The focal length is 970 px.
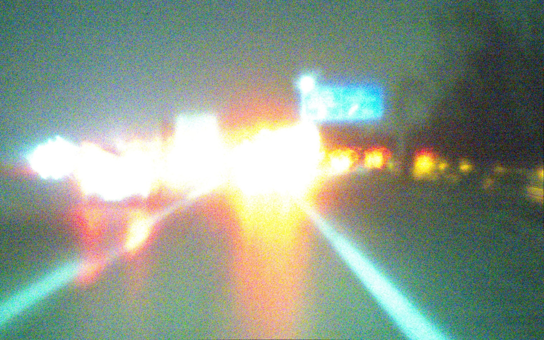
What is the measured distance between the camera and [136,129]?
69.3 m

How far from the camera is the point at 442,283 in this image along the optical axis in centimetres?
1167

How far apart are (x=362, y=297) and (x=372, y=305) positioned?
40cm

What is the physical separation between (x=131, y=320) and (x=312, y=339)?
1818 mm

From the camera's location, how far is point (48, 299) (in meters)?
10.2

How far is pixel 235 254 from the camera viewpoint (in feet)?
47.9

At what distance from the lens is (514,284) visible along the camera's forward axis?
1159cm

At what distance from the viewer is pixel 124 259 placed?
13497 millimetres

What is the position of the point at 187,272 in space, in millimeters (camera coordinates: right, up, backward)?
(-1044, -1343, -12319)

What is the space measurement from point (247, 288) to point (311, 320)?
2108 millimetres

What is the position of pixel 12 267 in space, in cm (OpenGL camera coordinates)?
(-338, -131, -1277)

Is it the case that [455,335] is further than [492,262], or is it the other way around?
[492,262]

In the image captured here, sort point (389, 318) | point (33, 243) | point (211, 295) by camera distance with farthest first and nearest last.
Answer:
1. point (33, 243)
2. point (211, 295)
3. point (389, 318)

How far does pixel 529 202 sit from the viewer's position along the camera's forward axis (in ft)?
82.5

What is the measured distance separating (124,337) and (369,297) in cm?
316

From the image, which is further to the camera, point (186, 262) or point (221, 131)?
point (221, 131)

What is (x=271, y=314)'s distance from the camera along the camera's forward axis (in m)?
9.22

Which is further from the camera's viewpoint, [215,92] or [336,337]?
[215,92]

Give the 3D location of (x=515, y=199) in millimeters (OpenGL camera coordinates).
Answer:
(6664, -876, -26347)

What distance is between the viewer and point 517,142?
44.7m

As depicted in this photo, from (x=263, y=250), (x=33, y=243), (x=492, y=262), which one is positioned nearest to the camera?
(x=492, y=262)

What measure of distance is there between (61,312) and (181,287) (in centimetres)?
208

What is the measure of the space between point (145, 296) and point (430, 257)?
227 inches
